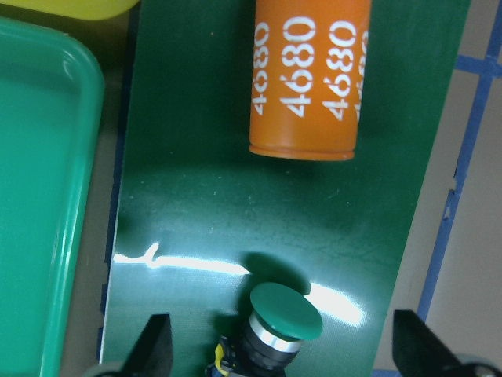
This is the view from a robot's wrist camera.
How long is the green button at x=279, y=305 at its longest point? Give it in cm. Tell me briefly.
Maybe 3.6 cm.
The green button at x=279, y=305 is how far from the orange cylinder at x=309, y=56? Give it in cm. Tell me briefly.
Estimated: 11.5 cm.
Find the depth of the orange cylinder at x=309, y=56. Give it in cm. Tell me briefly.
I'd estimate 13.1 cm.
